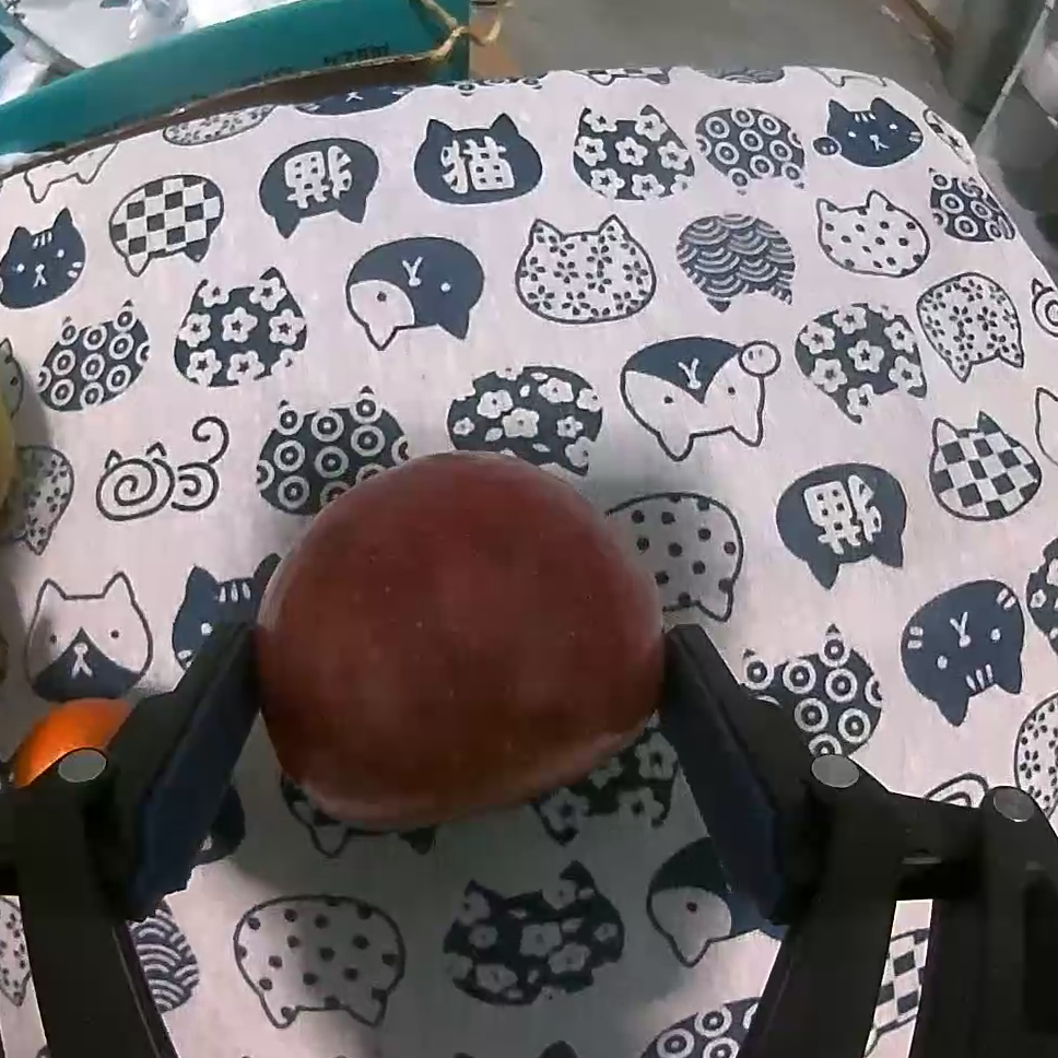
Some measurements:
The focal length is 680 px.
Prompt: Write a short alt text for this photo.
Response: A black two-fingered gripper holds a smooth, dark red rounded object above a patterned cloth.

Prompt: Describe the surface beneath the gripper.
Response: It is covered with a whitish cloth printed with dark blue cat designs.

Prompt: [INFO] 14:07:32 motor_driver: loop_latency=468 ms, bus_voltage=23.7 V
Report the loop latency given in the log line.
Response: The loop latency is 468 ms.

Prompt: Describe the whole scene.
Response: A black gripper has its two fingers on either side of a rounded, dark red object over a cloth with a cat print. Part of an orange object shows beside the left finger, and a yellowish item is cut off at the left edge. A teal box-like item sits beyond the cloth at the top left, with a grey floor in the background.

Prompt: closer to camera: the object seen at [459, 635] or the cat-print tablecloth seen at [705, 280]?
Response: the object seen at [459, 635]

